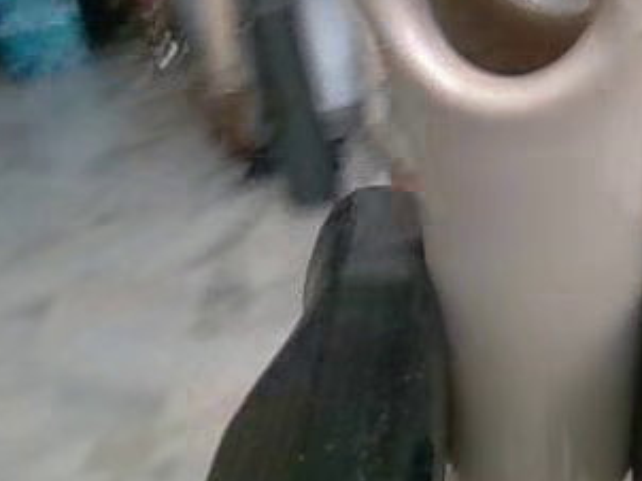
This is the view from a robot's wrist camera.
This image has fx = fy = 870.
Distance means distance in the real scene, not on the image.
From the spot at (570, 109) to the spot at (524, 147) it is 0.5 centimeters.
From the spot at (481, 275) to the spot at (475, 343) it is 0.7 centimeters.
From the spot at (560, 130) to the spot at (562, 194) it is 0.6 centimeters.
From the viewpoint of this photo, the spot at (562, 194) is 6.6 centimeters away.
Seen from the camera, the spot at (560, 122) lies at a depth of 6.2 centimeters.
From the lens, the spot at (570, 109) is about 6.1 centimeters away.
